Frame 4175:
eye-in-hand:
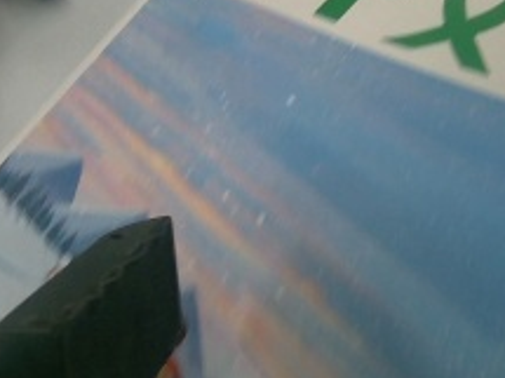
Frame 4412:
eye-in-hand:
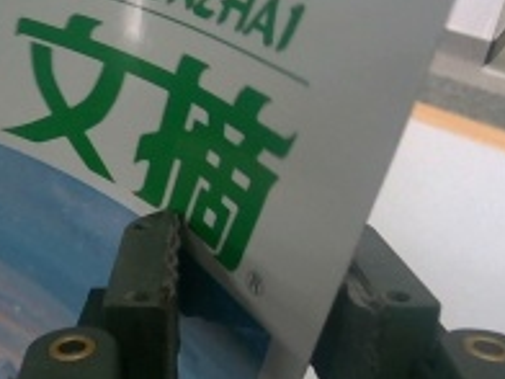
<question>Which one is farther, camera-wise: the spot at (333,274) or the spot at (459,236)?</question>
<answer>Farther: the spot at (459,236)</answer>
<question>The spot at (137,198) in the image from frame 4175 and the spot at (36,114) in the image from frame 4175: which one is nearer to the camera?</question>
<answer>Looks like the spot at (137,198) in the image from frame 4175.</answer>
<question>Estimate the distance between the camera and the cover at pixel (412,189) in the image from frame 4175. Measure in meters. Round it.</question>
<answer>It's about 0.12 m away.</answer>
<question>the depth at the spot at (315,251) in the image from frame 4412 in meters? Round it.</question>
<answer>The spot at (315,251) in the image from frame 4412 sits about 0.08 m away.</answer>
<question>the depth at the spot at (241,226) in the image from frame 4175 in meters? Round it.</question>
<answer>I'd say 0.14 m.</answer>
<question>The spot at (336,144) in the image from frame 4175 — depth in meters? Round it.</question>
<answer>Estimated at 0.14 m.</answer>
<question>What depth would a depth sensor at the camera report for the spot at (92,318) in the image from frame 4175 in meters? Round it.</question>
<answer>0.07 m or so.</answer>
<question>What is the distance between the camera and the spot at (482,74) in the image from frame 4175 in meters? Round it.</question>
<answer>I'd say 0.13 m.</answer>
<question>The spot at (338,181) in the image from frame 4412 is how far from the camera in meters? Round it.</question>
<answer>The spot at (338,181) in the image from frame 4412 sits about 0.08 m away.</answer>
